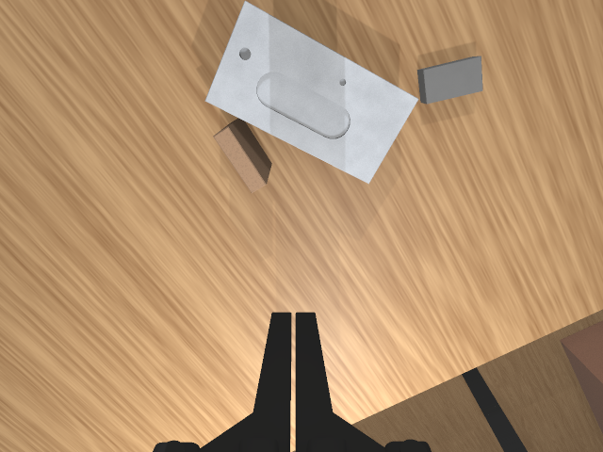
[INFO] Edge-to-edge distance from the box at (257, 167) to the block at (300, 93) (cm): 0.7
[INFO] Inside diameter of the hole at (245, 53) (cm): 0.9
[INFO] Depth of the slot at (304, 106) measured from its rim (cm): 0.4
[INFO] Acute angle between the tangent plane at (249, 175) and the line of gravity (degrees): 90
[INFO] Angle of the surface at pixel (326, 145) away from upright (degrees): 90
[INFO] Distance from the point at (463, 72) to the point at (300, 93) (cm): 15.6
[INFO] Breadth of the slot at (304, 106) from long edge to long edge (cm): 2.8
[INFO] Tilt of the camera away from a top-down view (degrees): 22
